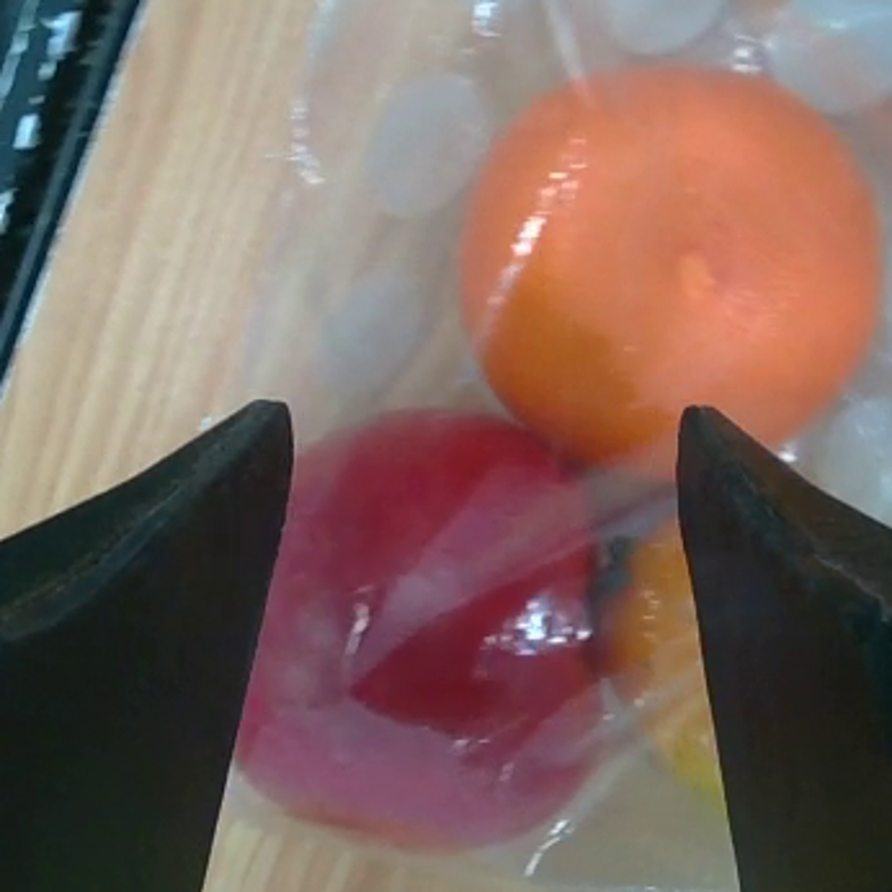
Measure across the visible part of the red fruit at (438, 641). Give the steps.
Actual span ≈ 7.2 cm
Opposite edges: (397, 839), (485, 418)
Apparent span = √((485 − 397)² + (839 − 418)²) = 430 px
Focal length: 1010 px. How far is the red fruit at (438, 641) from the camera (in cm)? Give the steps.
Distance from the camera = focal length × actual span / apparent span = 1010 × 7.2 / 430 = 16.9 cm
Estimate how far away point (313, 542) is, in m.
0.169
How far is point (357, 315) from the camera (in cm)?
22.5
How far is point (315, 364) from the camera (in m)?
0.227
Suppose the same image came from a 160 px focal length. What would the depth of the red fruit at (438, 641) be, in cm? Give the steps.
Distance from the camera = focal length × actual span / apparent span = 160 × 7.2 / 430 = 2.7 cm
